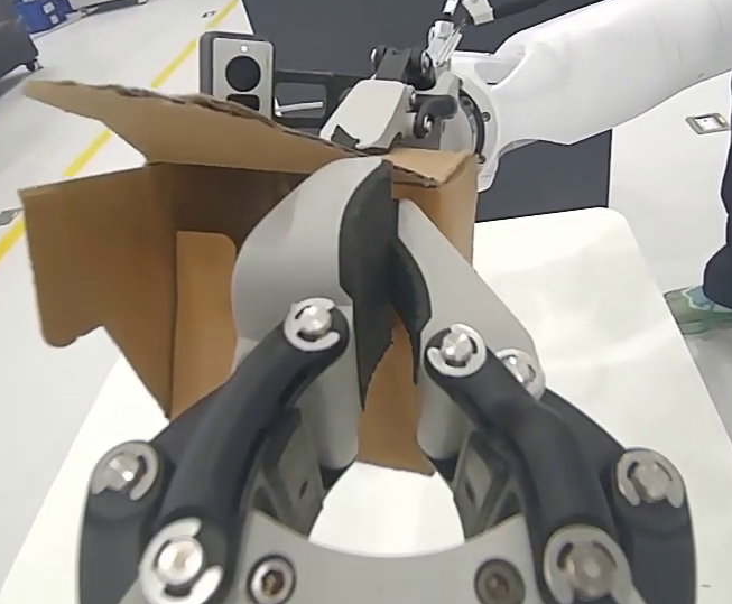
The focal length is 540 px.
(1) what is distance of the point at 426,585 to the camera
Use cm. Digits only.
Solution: 6.6
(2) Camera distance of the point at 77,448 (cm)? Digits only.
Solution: 56.0
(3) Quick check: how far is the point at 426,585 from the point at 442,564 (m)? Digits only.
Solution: 0.003
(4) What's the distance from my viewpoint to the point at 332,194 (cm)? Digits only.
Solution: 10.5
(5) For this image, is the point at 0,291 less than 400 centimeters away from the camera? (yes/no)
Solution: yes
